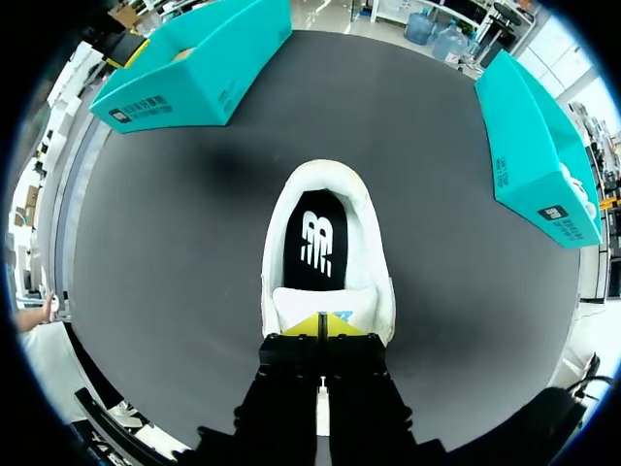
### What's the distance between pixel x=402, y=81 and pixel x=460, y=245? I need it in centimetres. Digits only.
29

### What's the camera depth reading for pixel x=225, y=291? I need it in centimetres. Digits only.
22

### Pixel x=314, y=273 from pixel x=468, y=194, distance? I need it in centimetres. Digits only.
24

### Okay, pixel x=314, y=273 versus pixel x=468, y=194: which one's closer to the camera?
pixel x=314, y=273

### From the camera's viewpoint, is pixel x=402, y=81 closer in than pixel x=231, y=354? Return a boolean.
false

